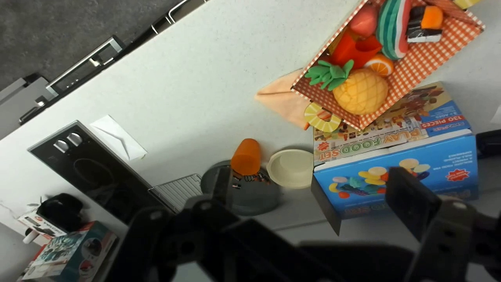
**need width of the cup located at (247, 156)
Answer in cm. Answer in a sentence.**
From the image, the width of the cup located at (247, 156) is estimated at 7.5 centimetres.

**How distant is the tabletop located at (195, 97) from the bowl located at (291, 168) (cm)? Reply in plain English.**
Straight-line distance, the bowl located at (291, 168) to the tabletop located at (195, 97): 33.7 centimetres.

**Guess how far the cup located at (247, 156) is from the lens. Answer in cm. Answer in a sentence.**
From the lens, the cup located at (247, 156) is about 74.4 centimetres away.

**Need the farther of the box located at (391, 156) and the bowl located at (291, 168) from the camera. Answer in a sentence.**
Between the box located at (391, 156) and the bowl located at (291, 168), the greater distance from the camera belongs to the bowl.

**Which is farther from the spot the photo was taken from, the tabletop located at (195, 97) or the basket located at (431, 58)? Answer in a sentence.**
Of the two, the tabletop located at (195, 97) and the basket located at (431, 58), the farther is the tabletop.

